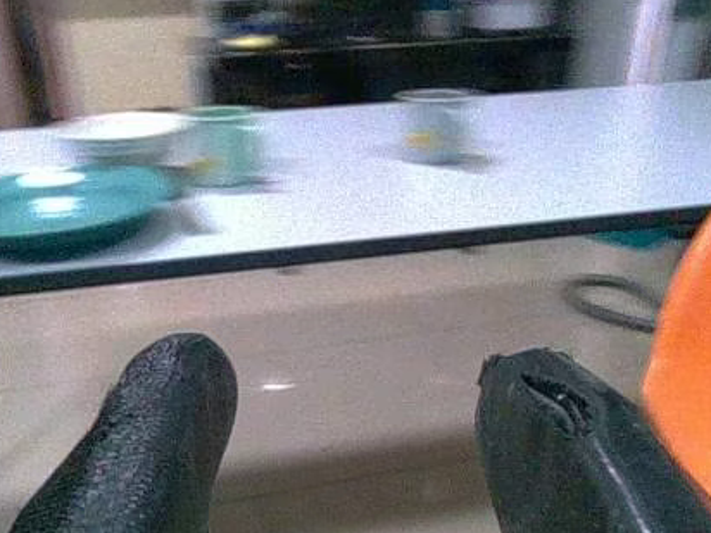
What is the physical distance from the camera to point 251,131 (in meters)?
0.77

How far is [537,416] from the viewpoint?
0.08 metres

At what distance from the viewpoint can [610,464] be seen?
2.66 inches

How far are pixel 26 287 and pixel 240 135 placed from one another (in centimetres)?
30.0

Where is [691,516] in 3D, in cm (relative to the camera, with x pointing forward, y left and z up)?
(6.2, -2.9, -2.2)

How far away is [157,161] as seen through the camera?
2.550 ft

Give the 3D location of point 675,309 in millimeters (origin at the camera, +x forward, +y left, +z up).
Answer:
(276, -121, -17)

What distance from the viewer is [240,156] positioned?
2.531 feet

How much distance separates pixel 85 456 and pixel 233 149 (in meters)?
0.73

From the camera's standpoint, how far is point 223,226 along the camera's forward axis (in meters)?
0.66

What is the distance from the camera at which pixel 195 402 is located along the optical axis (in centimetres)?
7.6

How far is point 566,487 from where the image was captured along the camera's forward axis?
71 mm

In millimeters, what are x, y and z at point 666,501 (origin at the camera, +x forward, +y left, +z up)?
(64, -28, -21)

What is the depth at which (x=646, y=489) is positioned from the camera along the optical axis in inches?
2.54

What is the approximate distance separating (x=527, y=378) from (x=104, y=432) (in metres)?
0.05
